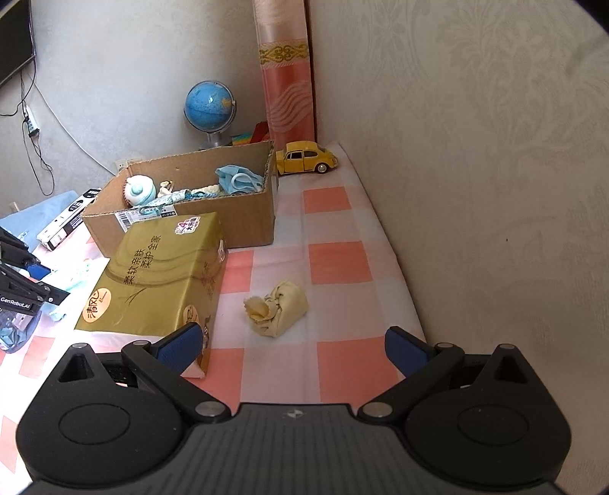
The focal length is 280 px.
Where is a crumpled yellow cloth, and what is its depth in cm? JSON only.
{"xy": [279, 308], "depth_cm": 20.5}
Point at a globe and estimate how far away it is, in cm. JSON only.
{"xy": [209, 106], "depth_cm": 91.2}
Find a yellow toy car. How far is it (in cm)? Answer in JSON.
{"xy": [306, 157], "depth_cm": 39.6}
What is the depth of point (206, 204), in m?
0.251
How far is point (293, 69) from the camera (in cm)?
67.9
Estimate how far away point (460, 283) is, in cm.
16.0
